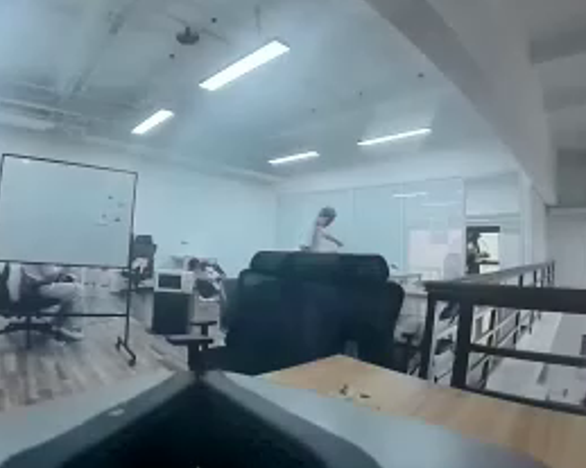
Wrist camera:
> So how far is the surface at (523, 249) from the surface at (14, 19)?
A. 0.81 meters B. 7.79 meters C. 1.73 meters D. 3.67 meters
B
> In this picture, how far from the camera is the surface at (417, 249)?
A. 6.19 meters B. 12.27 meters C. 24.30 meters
A
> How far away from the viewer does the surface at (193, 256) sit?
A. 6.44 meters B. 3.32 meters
A
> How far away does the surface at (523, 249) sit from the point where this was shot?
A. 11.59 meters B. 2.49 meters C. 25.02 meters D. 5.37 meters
D
